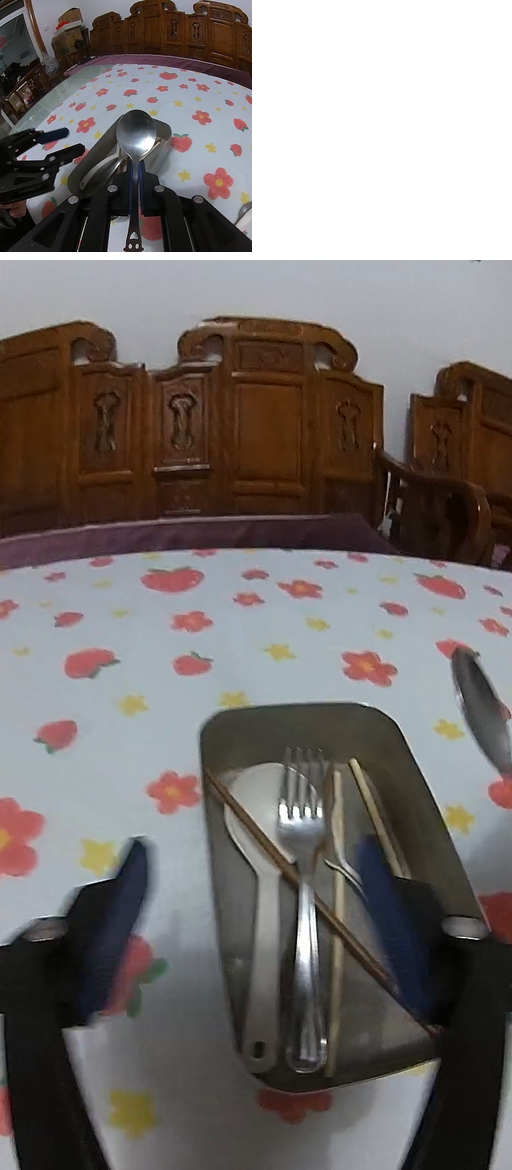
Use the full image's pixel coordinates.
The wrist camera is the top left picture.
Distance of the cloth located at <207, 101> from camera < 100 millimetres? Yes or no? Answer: No.
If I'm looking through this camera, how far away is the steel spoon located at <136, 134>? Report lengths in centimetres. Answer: 13.3 centimetres.
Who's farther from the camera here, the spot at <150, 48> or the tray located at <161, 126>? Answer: The spot at <150, 48>.
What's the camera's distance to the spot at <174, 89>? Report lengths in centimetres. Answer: 40.9 centimetres.
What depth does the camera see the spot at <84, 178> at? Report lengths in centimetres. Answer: 23.0 centimetres.
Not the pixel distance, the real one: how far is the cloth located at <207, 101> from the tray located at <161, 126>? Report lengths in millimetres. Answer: 217 millimetres.
